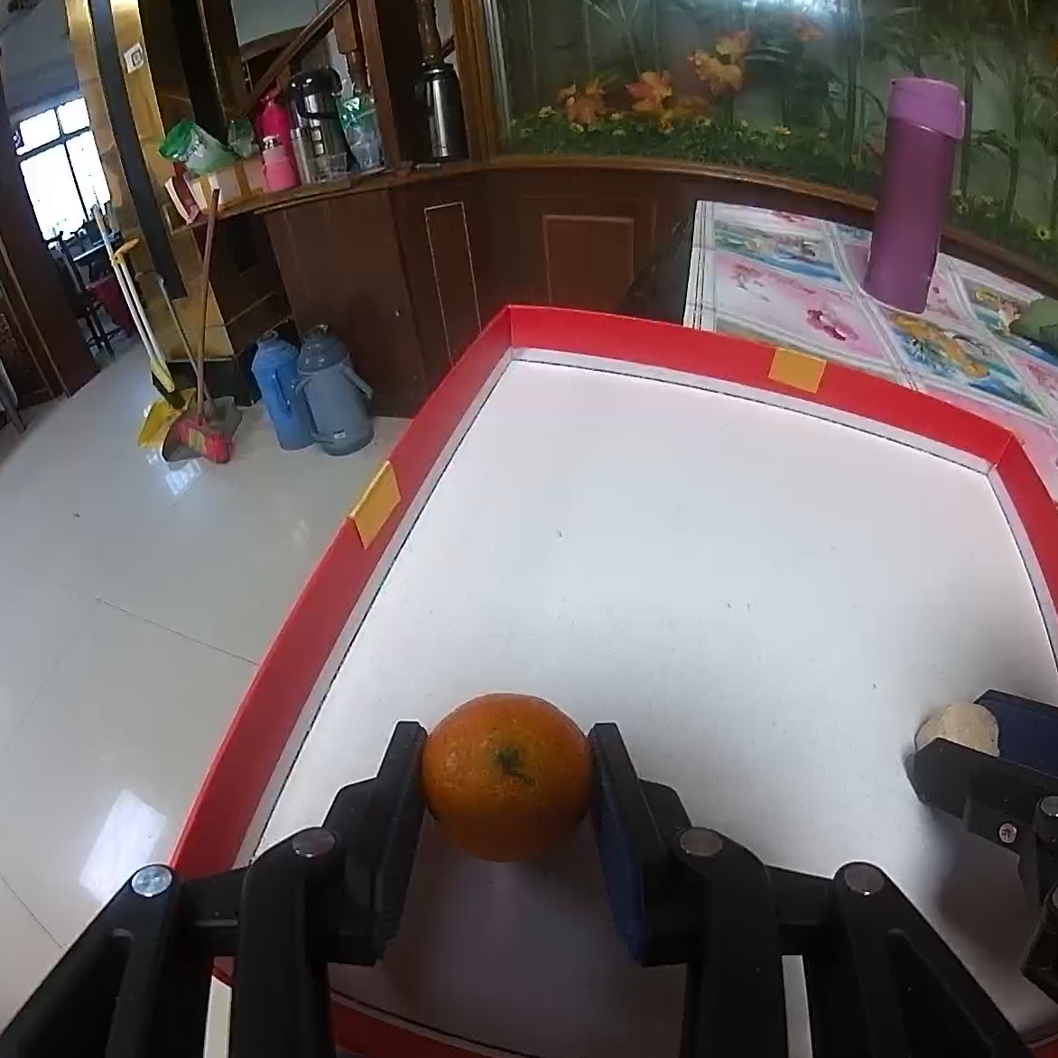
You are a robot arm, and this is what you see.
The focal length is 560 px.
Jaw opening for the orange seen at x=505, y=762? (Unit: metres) 0.033 metres
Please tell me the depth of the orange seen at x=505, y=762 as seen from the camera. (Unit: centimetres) 9.9 centimetres
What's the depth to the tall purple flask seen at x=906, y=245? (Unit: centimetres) 30.5 centimetres
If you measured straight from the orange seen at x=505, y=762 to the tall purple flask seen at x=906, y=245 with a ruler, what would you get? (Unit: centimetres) 50.6 centimetres
